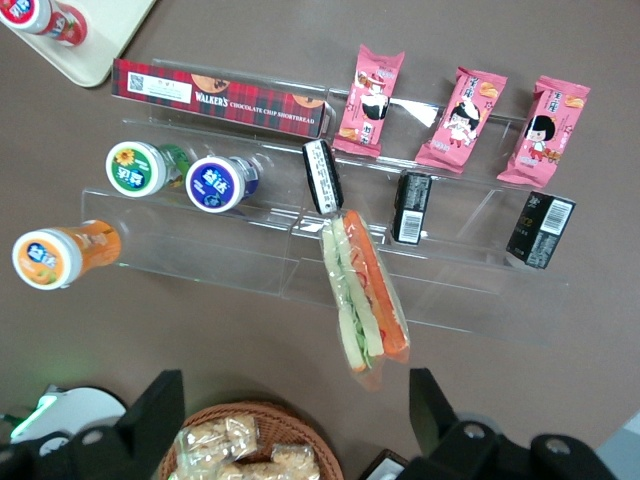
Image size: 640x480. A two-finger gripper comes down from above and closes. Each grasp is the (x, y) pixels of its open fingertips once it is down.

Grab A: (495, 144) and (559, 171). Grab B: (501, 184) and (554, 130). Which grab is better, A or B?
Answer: A

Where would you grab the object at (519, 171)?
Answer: [[502, 127], [570, 144]]

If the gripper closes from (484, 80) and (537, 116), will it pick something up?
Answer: No

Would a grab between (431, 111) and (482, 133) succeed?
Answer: Yes

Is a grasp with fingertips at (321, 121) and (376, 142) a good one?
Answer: No

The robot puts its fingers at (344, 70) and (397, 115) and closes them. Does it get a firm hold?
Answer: Yes

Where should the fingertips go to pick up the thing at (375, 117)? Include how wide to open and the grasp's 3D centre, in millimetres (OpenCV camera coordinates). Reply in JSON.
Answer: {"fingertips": [[342, 90], [398, 100]], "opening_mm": 69, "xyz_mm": [56, -177, 470]}

